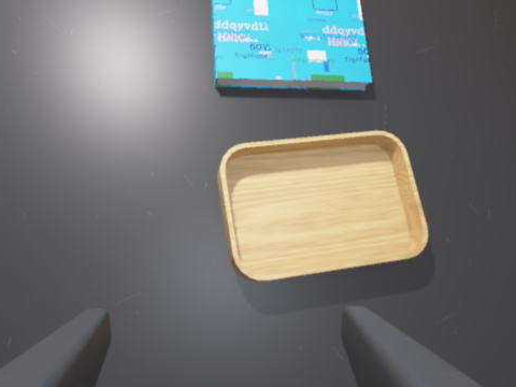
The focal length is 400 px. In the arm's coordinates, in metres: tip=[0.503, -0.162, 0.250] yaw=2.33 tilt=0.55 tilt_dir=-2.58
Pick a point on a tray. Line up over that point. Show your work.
Tray: pixel (319, 204)
Going straight down, the gripper lands at: (194, 309)
Offset right in the image ~ 0.119 m
Offset up in the image ~ 0.095 m
Image right, in the arm's axes = (cos(yaw), sin(yaw)) = (cos(2.33), sin(2.33)) = (-0.688, 0.725)
Image up, in the arm's axes = (-sin(yaw), cos(yaw)) = (-0.725, -0.688)
Move = offset right * image right + offset up * image up = 0.119 * (-0.688, 0.725) + 0.095 * (-0.725, -0.688) = (-0.151, 0.021) m
New position = tip + move = (0.503, -0.162) + (-0.151, 0.021) = (0.352, -0.141) m
Distance to move = sqrt((-0.151)**2 + 0.021**2) = 0.152 m
Already lined up (within 0.02 m)? 0.152 >= 0.02, so no
